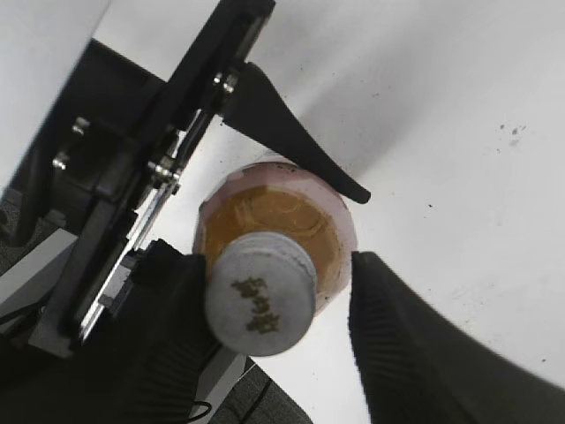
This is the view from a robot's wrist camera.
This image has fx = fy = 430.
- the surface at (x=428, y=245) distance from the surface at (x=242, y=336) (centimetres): 24.5
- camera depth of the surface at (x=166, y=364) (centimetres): 8.0
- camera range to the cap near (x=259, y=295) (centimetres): 10.8
